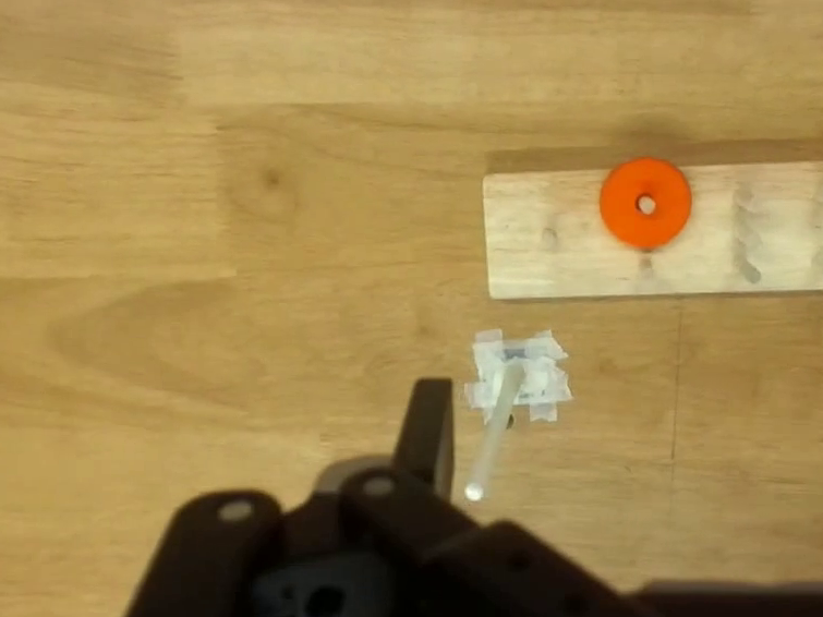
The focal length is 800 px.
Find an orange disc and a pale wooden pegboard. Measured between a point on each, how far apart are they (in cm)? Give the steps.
Orange disc: at (645, 193), depth ~ 33.6 cm
Pale wooden pegboard: at (558, 258), depth ~ 35.7 cm
Gap across the image ~ 4.4 cm
Depth gap = 35.7 - 33.6 = 2.1 cm
Straight-line distance = sqrt(gap across the image**2 + depth gap**2) = sqrt(4.4**2 + 2.1**2) = 4.9 cm
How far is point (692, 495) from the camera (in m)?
0.389
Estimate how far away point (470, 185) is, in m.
0.356
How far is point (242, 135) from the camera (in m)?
0.356
